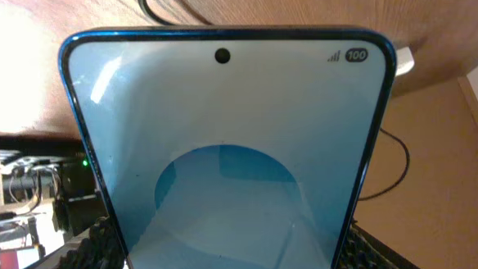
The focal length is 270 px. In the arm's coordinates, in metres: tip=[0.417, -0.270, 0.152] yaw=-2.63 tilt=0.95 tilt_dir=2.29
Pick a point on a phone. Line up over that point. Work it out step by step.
Phone: at (228, 114)
Spot straight below the gripper: (232, 233)
Error right in the image ~ 0.009 m
Error up in the image ~ 0.039 m
Image right, in the arm's axes = (cos(yaw), sin(yaw)) = (cos(-2.63), sin(-2.63)) = (-0.872, -0.490)
Image up, in the arm's axes = (-sin(yaw), cos(yaw)) = (0.490, -0.872)
Move = error right * image right + error up * image up = 0.009 * (-0.872, -0.490) + 0.039 * (0.490, -0.872) = (0.011, -0.038) m
New position = tip + move = (0.417, -0.270) + (0.011, -0.038) = (0.428, -0.308) m
Distance to move = sqrt(0.011**2 + (-0.038)**2) = 0.040 m
Already lined up (within 0.02 m)? 0.040 >= 0.02, so no
